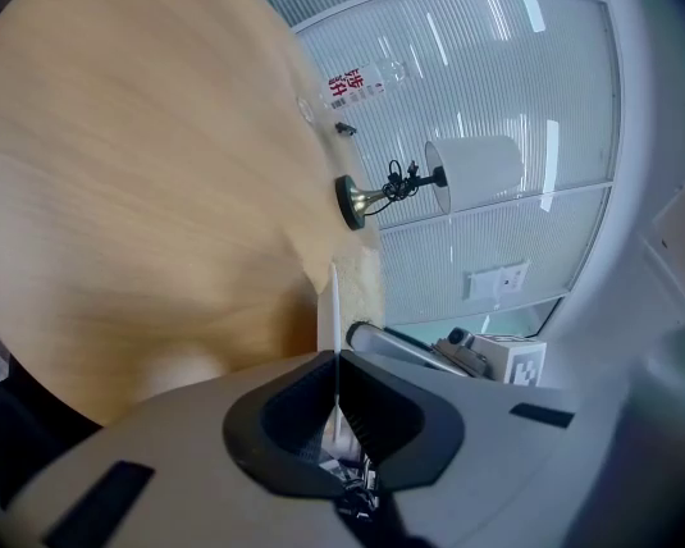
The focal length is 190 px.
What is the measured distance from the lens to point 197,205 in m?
0.110

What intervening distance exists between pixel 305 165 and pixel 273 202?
0.127 meters

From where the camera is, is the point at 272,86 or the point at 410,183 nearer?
the point at 272,86

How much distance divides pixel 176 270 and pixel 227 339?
0.059 metres

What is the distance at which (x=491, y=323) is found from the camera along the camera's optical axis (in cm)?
182.6

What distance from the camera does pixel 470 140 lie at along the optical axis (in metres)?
0.284

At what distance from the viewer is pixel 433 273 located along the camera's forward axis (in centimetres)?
133.4

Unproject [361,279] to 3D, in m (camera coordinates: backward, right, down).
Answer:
(-0.174, 0.017, 0.005)

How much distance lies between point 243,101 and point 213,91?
1.83 inches

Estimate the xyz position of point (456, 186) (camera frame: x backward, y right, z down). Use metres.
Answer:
(-0.301, 0.208, -0.154)

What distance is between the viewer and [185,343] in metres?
0.093

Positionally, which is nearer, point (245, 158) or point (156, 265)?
point (156, 265)

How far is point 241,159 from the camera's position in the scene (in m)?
0.151

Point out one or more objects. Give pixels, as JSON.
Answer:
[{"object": "plate", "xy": [336, 316]}]

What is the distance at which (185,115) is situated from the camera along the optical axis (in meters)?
0.093

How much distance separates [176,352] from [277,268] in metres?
0.115

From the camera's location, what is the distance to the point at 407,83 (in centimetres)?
57.6

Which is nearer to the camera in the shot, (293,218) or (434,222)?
(293,218)
